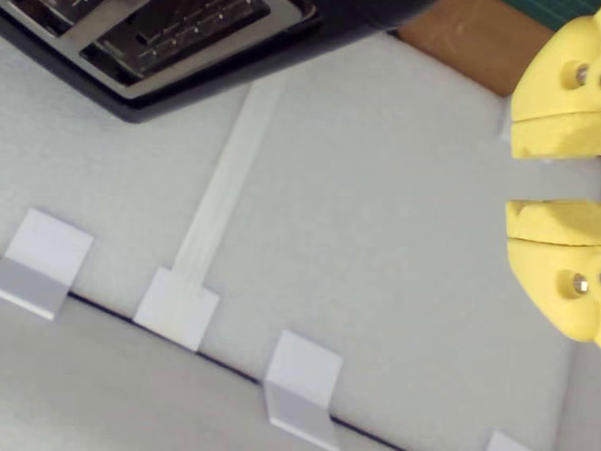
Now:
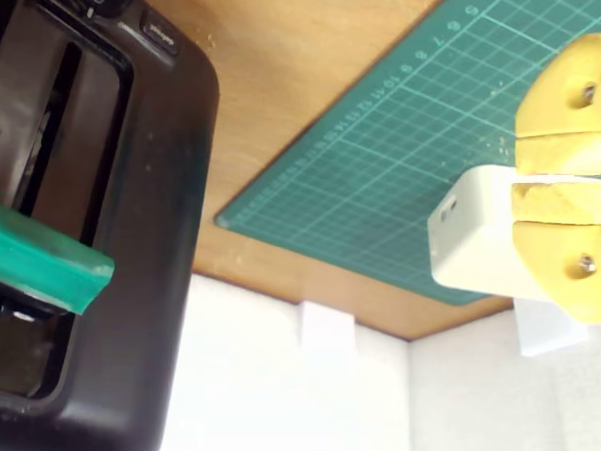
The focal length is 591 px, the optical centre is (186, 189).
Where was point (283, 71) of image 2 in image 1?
out of view
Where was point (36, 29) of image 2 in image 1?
out of view
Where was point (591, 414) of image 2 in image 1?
out of view
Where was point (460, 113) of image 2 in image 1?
out of view
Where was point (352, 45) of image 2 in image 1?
out of view
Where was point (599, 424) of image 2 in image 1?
out of view
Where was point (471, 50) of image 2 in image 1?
out of view
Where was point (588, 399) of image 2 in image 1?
out of view
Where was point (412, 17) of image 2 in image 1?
out of view
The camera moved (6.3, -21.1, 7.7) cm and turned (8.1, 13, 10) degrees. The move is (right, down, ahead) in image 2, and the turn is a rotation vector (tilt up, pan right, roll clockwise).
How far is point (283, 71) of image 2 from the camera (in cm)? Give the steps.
Same point in image 1: out of view, so can't triangulate
Estimated depth ≈ 44.6 cm
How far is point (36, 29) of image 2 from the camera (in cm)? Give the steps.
Same point in image 1: out of view, so can't triangulate
Estimated depth ≈ 29.7 cm
